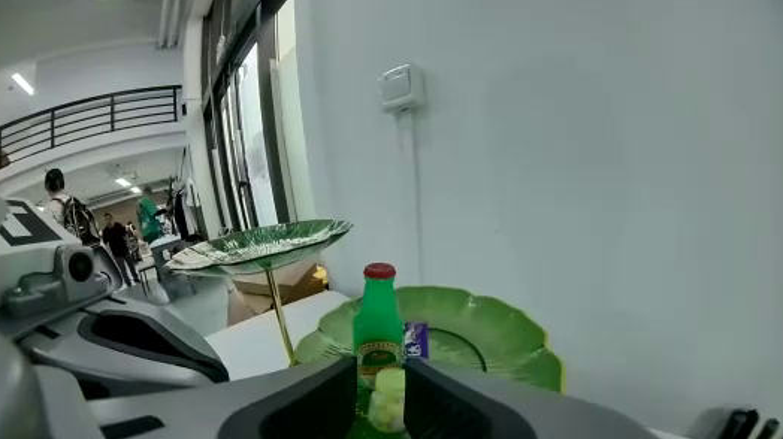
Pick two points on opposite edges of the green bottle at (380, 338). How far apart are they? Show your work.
Physical size ≈ 3.3 cm
Edge pixels: (353, 338), (402, 338)
Apparent size = 402 - 353 = 49 px
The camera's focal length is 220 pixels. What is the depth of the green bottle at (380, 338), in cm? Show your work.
Depth = focal length * physical size / apparent size = 220 * 3.3 / 49 = 14.8 cm
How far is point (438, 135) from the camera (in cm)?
40.1
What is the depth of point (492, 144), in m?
0.342
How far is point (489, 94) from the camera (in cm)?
31.5
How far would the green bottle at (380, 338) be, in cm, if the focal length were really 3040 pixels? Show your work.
Depth = focal length * physical size / apparent size = 3040 * 3.3 / 49 = 204.7 cm
